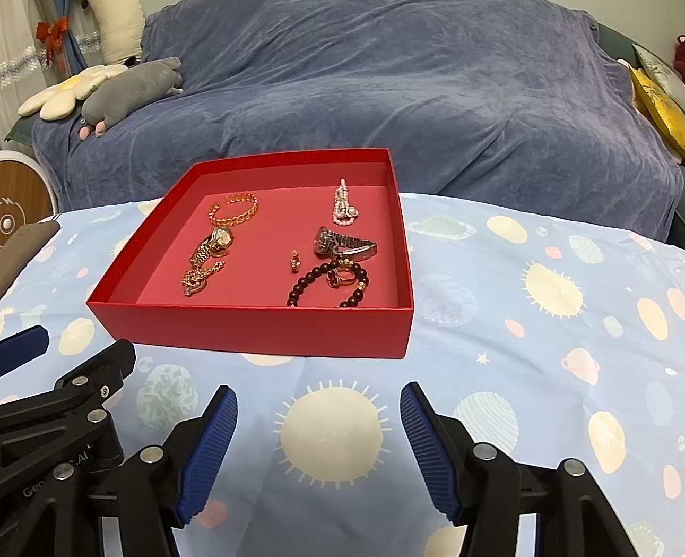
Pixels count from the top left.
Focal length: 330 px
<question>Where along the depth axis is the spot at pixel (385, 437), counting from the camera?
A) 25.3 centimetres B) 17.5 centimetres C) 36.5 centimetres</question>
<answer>B</answer>
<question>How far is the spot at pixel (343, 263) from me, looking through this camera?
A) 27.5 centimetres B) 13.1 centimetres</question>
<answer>A</answer>
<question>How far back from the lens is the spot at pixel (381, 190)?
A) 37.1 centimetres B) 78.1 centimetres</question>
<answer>A</answer>
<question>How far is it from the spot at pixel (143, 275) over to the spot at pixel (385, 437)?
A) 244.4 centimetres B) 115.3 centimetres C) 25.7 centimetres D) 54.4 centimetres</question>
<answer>C</answer>
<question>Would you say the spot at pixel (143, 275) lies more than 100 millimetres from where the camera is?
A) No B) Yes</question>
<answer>B</answer>
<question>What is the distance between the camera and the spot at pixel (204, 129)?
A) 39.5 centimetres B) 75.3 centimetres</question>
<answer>B</answer>
